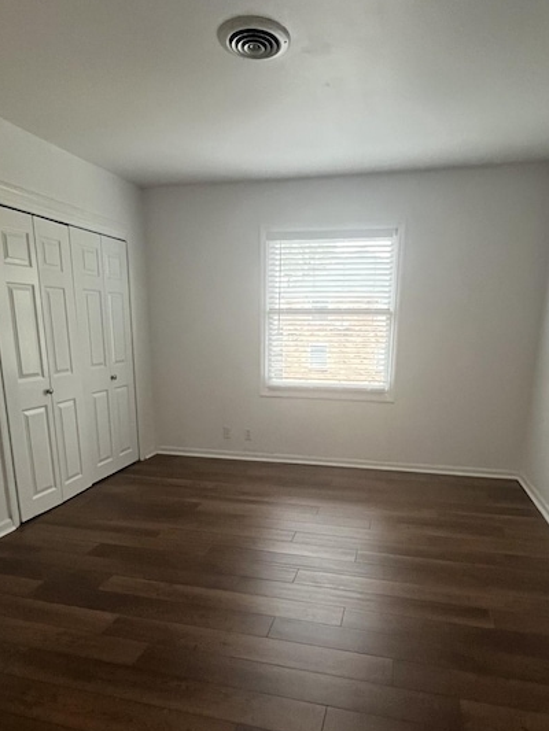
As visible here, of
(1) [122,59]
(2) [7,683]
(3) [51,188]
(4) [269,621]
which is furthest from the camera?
(3) [51,188]

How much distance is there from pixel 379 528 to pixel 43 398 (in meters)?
2.65

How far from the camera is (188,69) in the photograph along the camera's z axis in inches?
102

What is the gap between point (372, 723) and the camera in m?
1.49

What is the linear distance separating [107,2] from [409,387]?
3421 millimetres

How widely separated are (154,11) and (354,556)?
2845 mm

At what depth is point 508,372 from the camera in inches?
165

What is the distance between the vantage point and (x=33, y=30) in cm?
233

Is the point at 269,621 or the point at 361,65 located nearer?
the point at 269,621

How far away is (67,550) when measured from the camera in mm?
2843

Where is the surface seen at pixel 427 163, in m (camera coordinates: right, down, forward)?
(1.27, -1.60, 4.10)

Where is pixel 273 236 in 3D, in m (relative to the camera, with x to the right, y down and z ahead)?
(0.01, -1.16, 4.66)

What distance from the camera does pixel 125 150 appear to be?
385 cm

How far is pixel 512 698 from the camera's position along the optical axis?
62.6 inches

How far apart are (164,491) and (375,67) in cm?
323

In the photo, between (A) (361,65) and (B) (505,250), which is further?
(B) (505,250)

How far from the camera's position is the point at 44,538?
9.91ft

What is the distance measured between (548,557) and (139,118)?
375 centimetres

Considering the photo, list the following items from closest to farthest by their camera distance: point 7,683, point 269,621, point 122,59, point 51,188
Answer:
point 7,683
point 269,621
point 122,59
point 51,188

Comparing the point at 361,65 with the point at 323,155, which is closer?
the point at 361,65

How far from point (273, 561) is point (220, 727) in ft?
3.93

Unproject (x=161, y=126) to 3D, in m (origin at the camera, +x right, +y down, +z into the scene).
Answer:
(-0.73, -1.51, 3.36)

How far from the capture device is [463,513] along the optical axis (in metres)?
3.37
